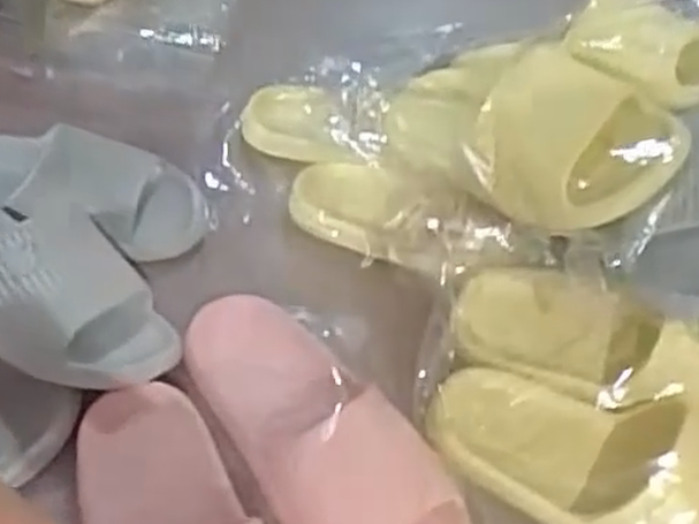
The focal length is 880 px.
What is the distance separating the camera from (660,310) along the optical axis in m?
0.514

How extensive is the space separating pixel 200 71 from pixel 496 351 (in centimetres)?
41.0

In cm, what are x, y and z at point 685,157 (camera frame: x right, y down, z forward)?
(19.1, -6.0, 50.4)

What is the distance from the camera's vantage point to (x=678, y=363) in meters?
0.543

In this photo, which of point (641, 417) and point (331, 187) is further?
point (331, 187)

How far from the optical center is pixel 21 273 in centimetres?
56.1

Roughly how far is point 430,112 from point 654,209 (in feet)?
0.622

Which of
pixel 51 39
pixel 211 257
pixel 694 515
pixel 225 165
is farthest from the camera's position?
pixel 51 39

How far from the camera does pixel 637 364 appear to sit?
54.9cm

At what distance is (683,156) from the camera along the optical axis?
1.656 ft

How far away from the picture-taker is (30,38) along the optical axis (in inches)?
33.15

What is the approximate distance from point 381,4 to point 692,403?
70.2cm

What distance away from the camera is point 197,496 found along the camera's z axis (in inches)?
21.46

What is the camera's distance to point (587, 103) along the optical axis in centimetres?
53.3

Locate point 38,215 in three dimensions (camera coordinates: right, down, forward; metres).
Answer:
(-0.230, -0.034, 0.653)

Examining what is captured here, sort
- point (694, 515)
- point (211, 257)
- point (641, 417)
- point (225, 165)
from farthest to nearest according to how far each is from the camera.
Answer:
point (225, 165)
point (211, 257)
point (641, 417)
point (694, 515)

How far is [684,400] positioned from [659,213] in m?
0.112

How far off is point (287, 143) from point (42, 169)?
19.8 cm

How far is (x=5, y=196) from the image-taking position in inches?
26.24

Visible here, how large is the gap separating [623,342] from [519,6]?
627 millimetres

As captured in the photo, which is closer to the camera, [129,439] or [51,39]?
[129,439]

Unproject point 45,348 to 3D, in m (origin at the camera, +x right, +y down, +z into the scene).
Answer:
(-0.191, 0.054, 0.555)

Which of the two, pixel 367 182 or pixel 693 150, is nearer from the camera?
pixel 693 150
